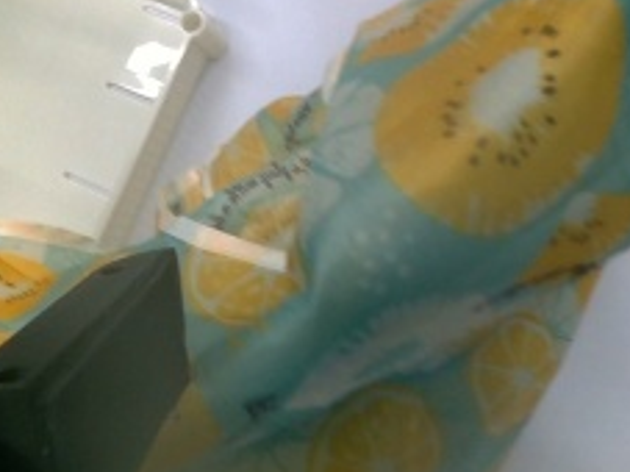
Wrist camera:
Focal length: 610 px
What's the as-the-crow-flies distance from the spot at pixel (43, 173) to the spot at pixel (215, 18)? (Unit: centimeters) About 14.8 centimeters, straight-line.
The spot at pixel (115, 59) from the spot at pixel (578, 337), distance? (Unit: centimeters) My estimate is 33.2 centimeters.
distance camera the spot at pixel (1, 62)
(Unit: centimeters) Somewhere near 42.2 centimeters.
